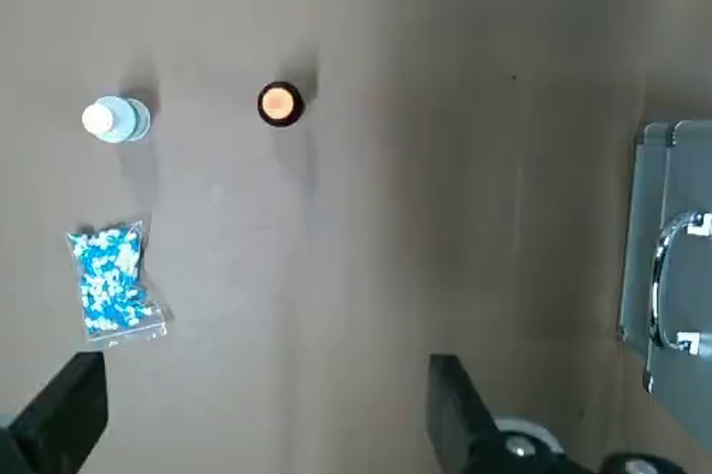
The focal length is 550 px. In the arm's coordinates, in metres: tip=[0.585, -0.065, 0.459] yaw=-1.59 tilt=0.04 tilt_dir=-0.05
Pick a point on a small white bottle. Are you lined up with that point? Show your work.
Small white bottle: pixel (113, 119)
Where the gripper would land: (298, 195)
Error right in the image ≈ -0.175 m
Error up in the image ≈ 0.082 m
Image right, in the arm's axes = (cos(yaw), sin(yaw)) = (cos(-1.59), sin(-1.59)) = (-0.019, -1.000)
Image up, in the arm's axes = (-sin(yaw), cos(yaw)) = (1.000, -0.019)
Move = error right * image right + error up * image up = -0.175 * (-0.019, -1.000) + 0.082 * (1.000, -0.019) = (0.085, 0.173) m
New position = tip + move = (0.585, -0.065) + (0.085, 0.173) = (0.670, 0.108) m
Distance to move = sqrt(0.085^2 + 0.173^2) = 0.193 m
Lined up (within 0.02 m)? 0.193 >= 0.02, so no
